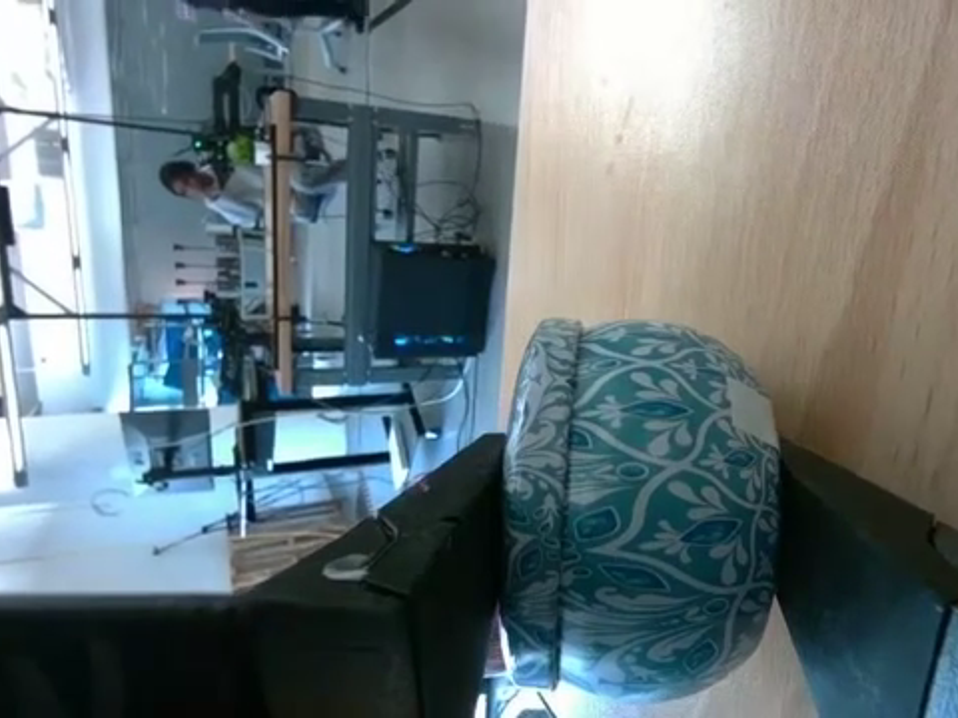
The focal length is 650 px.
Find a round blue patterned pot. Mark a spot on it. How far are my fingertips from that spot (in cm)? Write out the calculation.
Where the fingertips would meet: pixel (633, 477), depth ≈ 11.0 cm
Round blue patterned pot: pixel (641, 441), depth ≈ 8.8 cm
Ahead = object depth - fingertip depth = 8.8 - 11.0 = -2.2 cm
Right of the fingertips ≈ -0.1 cm
Down from the fingertips ≈ -0.9 cm
Straight-line distance = √(ahead² + right² + down²) = √((-2.2)² + (-0.1)² + (-0.9)²) = 2.4 cm
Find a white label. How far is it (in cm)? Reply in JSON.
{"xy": [749, 401], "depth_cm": 9.6}
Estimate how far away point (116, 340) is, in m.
3.50
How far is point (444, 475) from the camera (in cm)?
8.8
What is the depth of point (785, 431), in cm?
10.9
